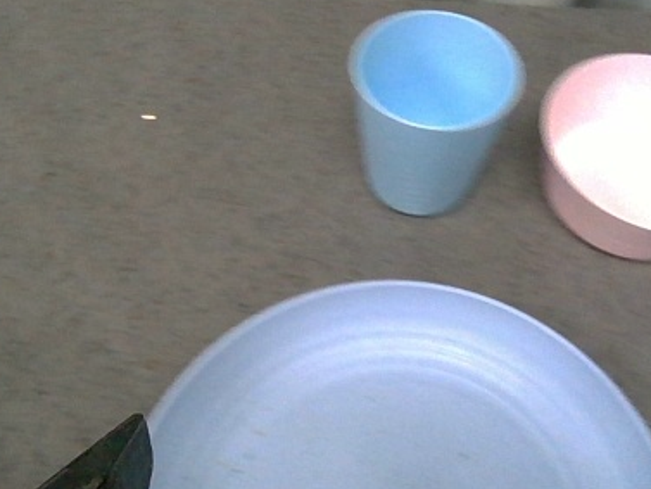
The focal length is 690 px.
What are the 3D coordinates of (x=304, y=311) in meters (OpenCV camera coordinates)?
(-0.009, 0.030, 0.305)

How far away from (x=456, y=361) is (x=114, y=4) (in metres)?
0.330

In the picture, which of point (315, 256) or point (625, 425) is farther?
point (315, 256)

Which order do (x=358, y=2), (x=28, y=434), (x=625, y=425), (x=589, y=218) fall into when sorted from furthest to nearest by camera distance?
(x=358, y=2) > (x=589, y=218) > (x=28, y=434) > (x=625, y=425)

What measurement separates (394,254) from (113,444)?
27.4 cm

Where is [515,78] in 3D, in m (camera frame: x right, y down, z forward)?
(0.086, -0.075, 0.311)

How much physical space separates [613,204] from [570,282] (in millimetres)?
57

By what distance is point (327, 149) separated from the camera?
39.6 cm

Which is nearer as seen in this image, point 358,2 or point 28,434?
point 28,434

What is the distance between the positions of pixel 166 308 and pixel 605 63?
0.864 feet

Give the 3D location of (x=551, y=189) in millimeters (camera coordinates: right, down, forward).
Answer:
(118, -29, 355)

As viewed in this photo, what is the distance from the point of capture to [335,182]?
15.05 inches

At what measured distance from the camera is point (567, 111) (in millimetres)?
370

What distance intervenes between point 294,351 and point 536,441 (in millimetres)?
113

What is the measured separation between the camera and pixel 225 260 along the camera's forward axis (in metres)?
0.356

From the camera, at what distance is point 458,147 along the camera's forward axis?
1.005ft

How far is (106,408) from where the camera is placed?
315 mm

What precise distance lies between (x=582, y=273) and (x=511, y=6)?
209mm

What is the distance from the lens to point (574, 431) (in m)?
0.288

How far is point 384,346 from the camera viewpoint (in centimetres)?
31.3

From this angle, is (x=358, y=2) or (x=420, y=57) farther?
(x=358, y=2)

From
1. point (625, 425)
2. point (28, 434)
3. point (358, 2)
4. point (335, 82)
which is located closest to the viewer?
point (625, 425)

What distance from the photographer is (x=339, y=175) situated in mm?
385
